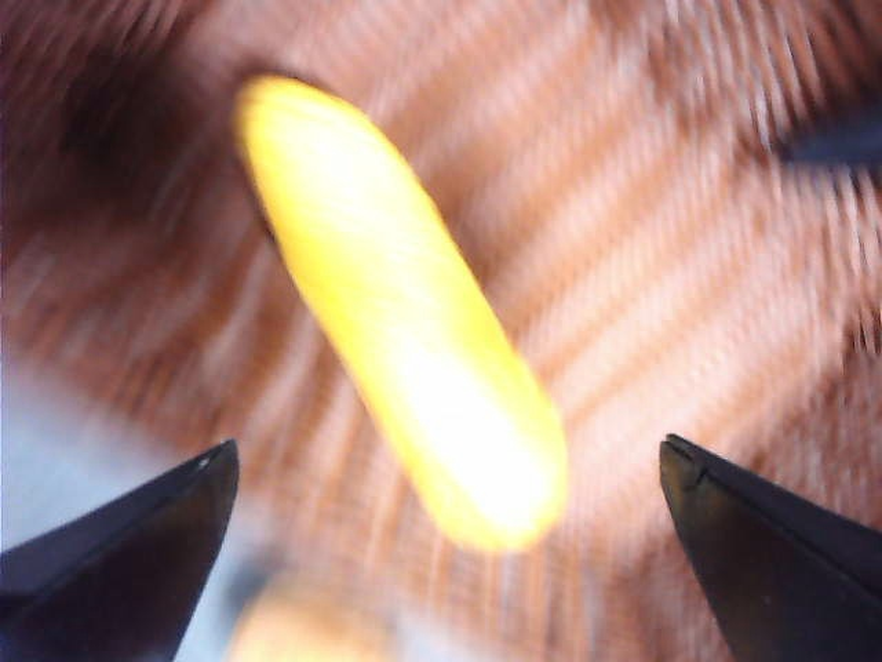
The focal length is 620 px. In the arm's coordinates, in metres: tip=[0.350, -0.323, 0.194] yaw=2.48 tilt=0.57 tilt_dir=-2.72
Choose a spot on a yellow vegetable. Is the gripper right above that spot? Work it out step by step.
Yellow vegetable: at (470, 424)
Going straight down, the gripper lands at: (389, 445)
Offset right in the image ≈ 0.023 m
Offset up in the image ≈ 0.006 m
Image right, in the arm's axes = (cos(yaw), sin(yaw)) = (cos(2.48), sin(2.48)) = (-0.789, 0.614)
Image up, in the arm's axes = (-sin(yaw), cos(yaw)) = (-0.614, -0.789)
Move = offset right · image right + offset up · image up = 0.023 · (-0.789, 0.614) + 0.006 · (-0.614, -0.789) = (-0.022, 0.009) m
New position = tip + move = (0.350, -0.323) + (-0.022, 0.009) = (0.328, -0.314) m
Length of the move = √((-0.022)² + 0.009²) = 0.024 m
Lined up (within 0.02 m)? 0.024 ≥ 0.02, so no
